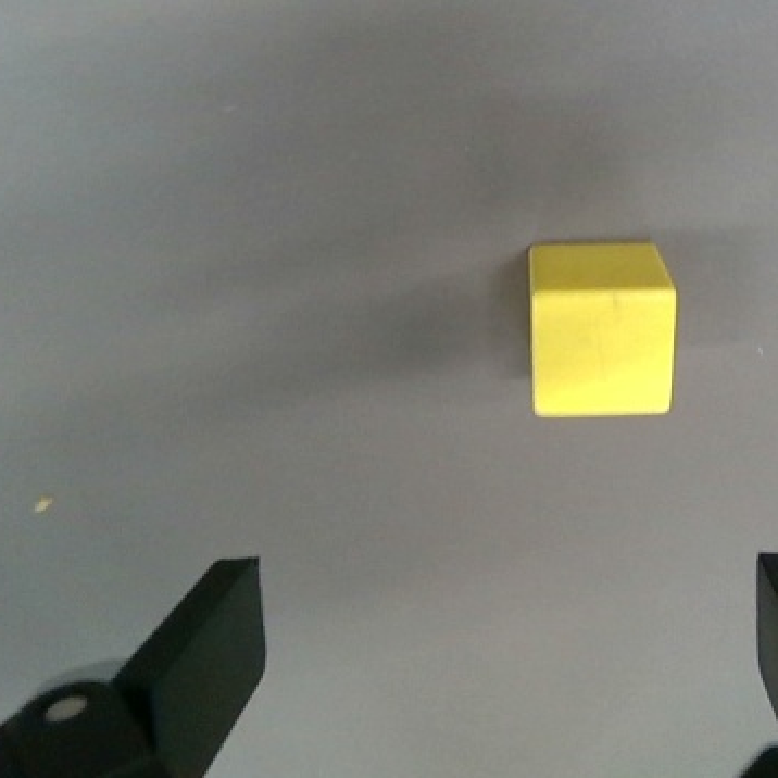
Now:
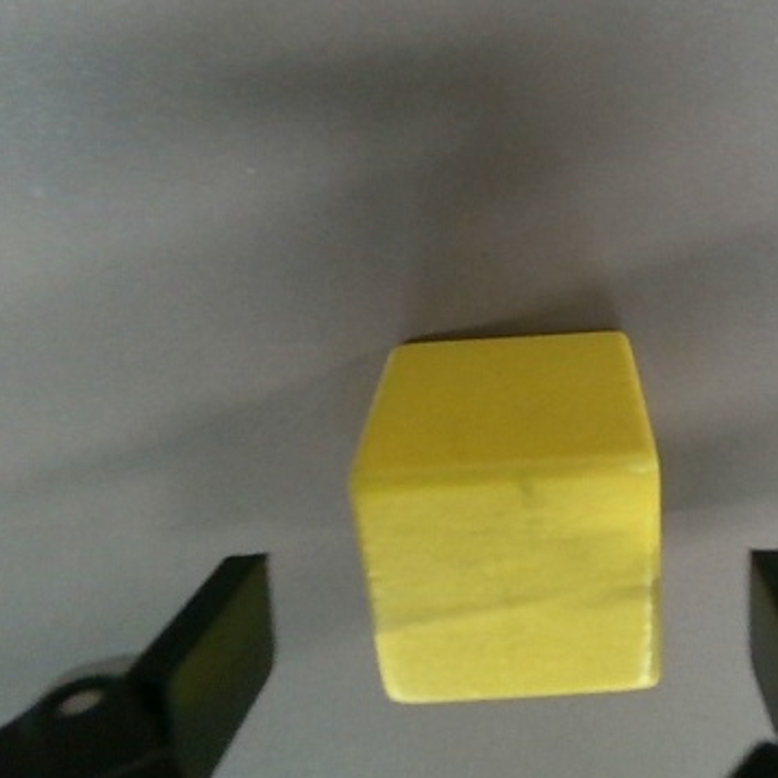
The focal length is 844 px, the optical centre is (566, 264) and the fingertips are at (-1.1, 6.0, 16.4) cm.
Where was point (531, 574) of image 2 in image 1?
[614, 346]
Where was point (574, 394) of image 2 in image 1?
[633, 265]
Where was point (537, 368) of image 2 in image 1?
[612, 256]
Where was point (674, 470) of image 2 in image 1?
[676, 323]
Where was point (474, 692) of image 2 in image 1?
[580, 410]
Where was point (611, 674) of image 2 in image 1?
[648, 403]
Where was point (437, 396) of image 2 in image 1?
[564, 265]
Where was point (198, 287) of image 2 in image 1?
[396, 206]
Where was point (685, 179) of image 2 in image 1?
[692, 166]
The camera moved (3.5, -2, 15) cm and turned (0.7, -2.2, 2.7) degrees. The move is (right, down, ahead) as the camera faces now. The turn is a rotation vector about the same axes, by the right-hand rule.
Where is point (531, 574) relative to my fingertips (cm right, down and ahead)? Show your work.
Same point in image 1: (614, 346)
Lens distortion: small
With the camera's turn undone = (614, 346) rotated by (-0.7, 2.2, -2.7) degrees = (651, 354)
Shift in y = 354 - 574 = -220 px
Pixels from centre = 354 - 264 = 90 px
Depth = (focal length * move down - pixels from centre * move ahead) / shift = (844 * (-2) - 90 * 15) / (-220) = (-1688 - 1350) / (-220) = -3038 / (-220) = 13.8 cm
Right of the camera = (x - centre x) * depth / focal length = (531 - 566) * 13.8 / 844 = -0.6 cm
Down from the camera = (y - centre y) * depth / focal length = (574 - 264) * 13.8 / 844 = 5.1 cm
Offset = (right, down, depth) - fingertips = (-0.6, 5.1, 13.8) - (-1.1, 6.0, 16.4) = (0.5, -0.9, -2.6) cm
Between the fingers? maybe
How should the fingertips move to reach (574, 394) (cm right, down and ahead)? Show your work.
Same point in image 1: (633, 265)
Lens distortion: small
With the camera's turn undone = (633, 265) rotated by (-0.7, 2.2, -2.7) degrees = (666, 271)
Shift in y = 271 - 394 = -123 px
Pixels from centre = 271 - 264 = 7 px
Depth = (focal length * move down - pixels from centre * move ahead) / shift = (844 * (-2) - 7 * 15) / (-123) = (-1688 - 105) / (-123) = -1793 / (-123) = 14.6 cm
Right of the camera = (x - centre x) * depth / focal length = (574 - 566) * 14.6 / 844 = 0.1 cm
Down from the camera = (y - centre y) * depth / focal length = (394 - 264) * 14.6 / 844 = 2.2 cm
Offset = (right, down, depth) - fingertips = (0.1, 2.2, 14.6) - (-1.1, 6.0, 16.4) = (1.2, -3.8, -1.8) cm
Between the fingers? no
